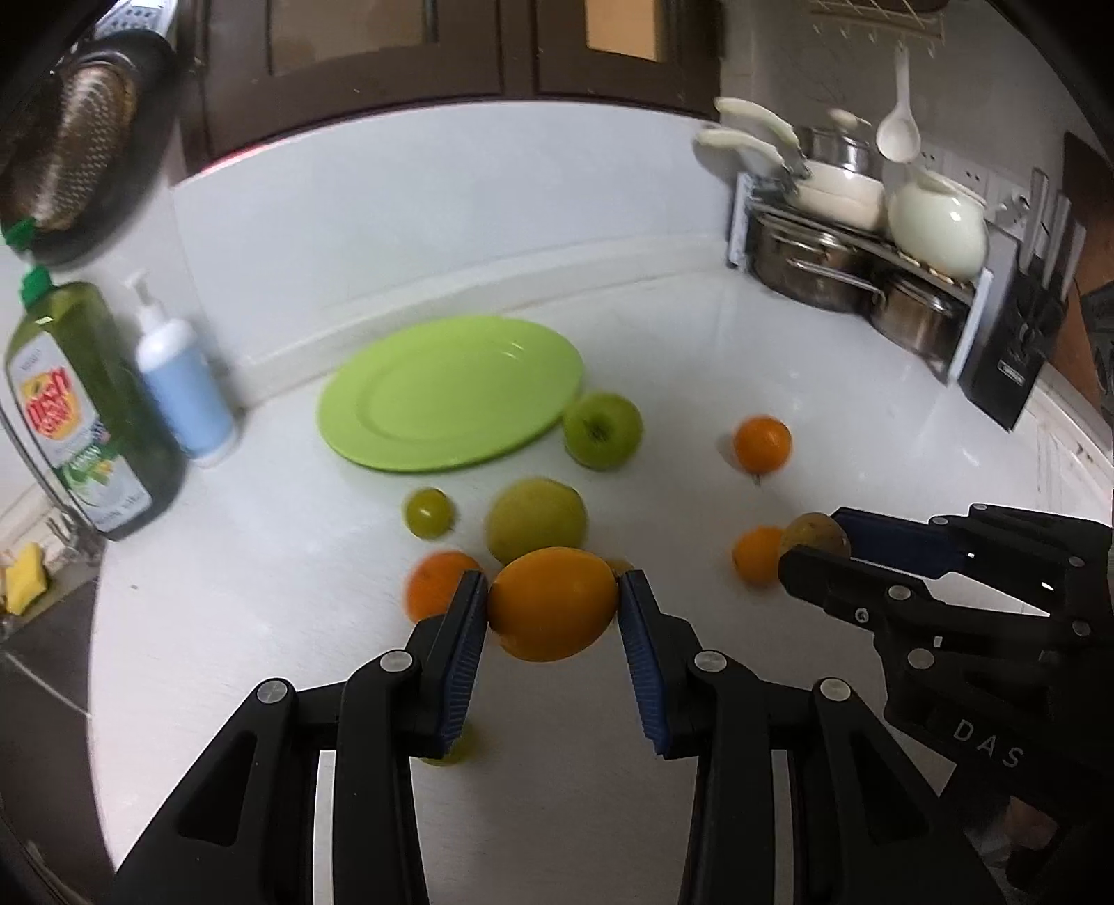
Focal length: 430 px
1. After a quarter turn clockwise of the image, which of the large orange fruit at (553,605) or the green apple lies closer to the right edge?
the green apple
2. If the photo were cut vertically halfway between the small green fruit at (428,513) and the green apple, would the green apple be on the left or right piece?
right
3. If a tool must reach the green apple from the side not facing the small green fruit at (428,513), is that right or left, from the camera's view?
right
